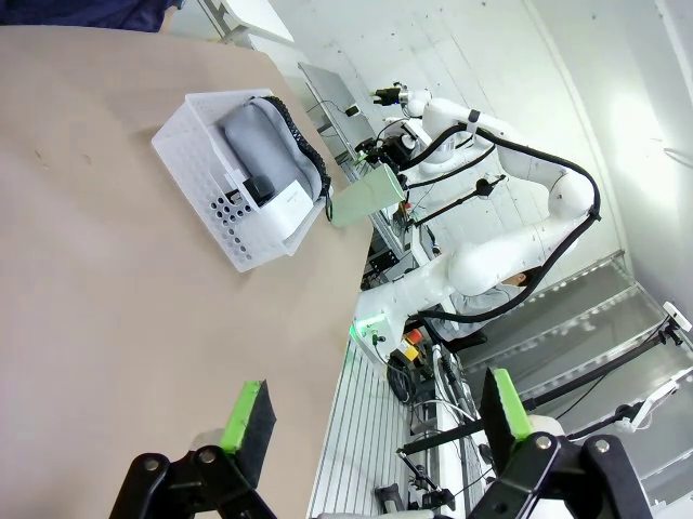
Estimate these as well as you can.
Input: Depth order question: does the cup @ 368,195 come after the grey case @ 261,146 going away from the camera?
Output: Yes
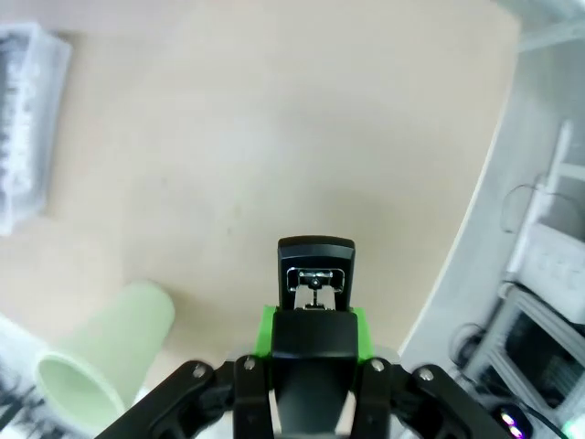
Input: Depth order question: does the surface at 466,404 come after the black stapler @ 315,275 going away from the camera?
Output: No
